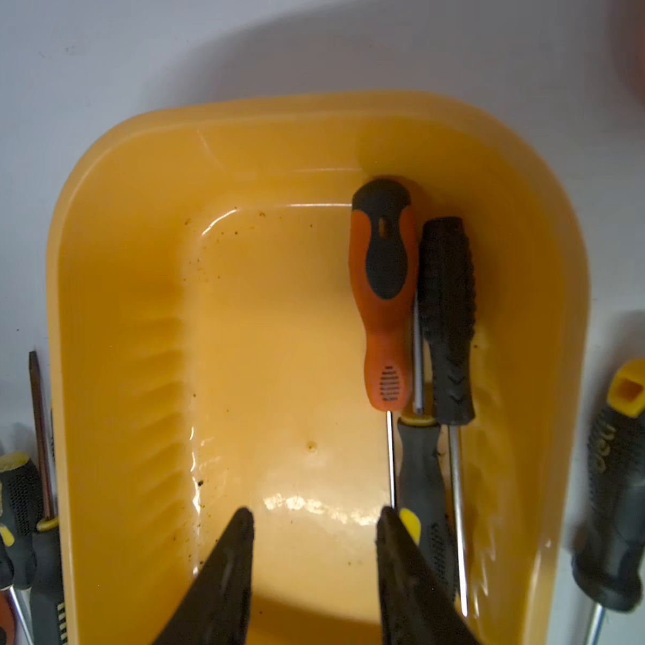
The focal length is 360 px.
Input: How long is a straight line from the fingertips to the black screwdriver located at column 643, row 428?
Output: 11.5 cm
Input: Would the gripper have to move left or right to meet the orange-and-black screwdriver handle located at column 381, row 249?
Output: right
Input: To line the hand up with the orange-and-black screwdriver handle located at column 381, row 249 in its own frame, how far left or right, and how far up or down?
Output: right by 2.5 cm, up by 5.1 cm
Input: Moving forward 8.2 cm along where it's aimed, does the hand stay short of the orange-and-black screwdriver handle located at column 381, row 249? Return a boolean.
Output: false
